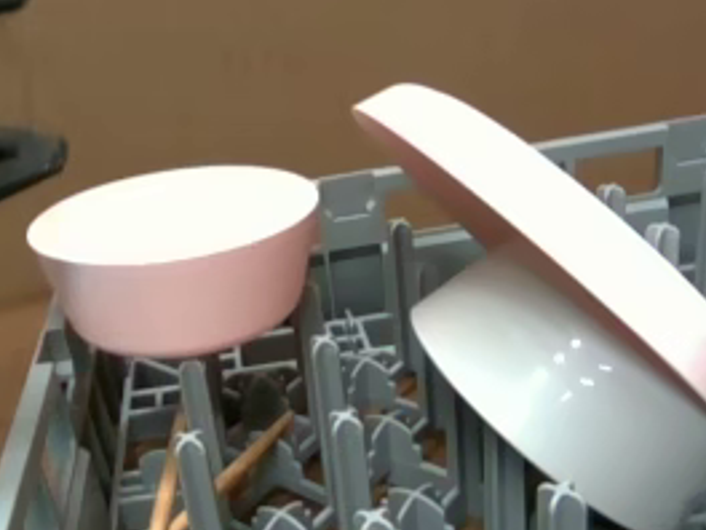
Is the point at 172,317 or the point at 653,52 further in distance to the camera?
the point at 653,52

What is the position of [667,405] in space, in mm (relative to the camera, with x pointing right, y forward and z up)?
(91, 274, -42)

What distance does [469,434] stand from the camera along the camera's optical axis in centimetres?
36.3

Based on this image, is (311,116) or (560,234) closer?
(560,234)

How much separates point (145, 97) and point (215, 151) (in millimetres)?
59

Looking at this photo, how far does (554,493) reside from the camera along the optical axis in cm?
25.4

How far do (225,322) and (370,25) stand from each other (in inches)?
12.41

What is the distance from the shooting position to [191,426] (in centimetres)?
33.5

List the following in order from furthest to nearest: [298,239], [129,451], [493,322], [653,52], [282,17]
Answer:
[653,52] → [282,17] → [129,451] → [298,239] → [493,322]

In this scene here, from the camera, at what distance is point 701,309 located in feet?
0.91

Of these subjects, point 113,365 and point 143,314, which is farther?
point 113,365

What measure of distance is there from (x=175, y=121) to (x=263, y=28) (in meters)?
0.08

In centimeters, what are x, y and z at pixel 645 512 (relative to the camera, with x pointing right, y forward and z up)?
(8.7, 28.1, -7.6)

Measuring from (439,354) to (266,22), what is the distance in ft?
1.09

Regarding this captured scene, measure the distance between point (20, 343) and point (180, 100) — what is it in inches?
7.66

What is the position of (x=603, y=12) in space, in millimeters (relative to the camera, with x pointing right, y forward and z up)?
(153, 586, 158)

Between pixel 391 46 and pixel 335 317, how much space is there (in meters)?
0.19

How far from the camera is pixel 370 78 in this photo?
582 millimetres

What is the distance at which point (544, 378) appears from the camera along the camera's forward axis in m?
0.28

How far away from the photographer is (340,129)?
1.947ft

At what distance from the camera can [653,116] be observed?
2.031ft

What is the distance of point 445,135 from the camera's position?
286 mm

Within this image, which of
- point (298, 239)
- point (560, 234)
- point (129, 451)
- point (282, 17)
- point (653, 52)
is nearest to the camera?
point (560, 234)
